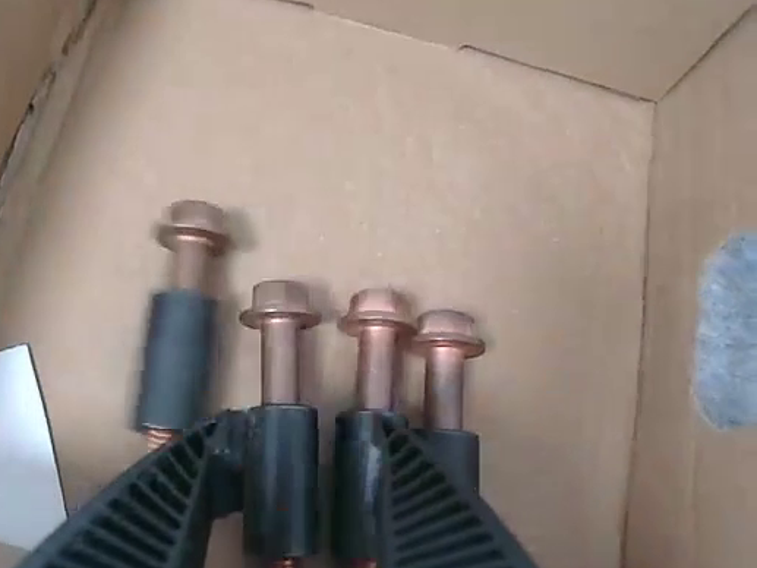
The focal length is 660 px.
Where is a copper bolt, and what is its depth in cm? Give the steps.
Pixel: (450, 341)
Edges: (449, 311), (449, 429)
Size in pixels = 429 - 311 = 118 px
Actual size: about 3.1 cm
Depth = focal length * actual size / size in pixels = 660 * 3.1 / 118 = 17.3 cm
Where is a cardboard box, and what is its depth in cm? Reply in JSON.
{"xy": [514, 148], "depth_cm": 21.4}
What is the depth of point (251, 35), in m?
0.211
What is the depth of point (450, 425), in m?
0.169
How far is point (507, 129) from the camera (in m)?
0.215
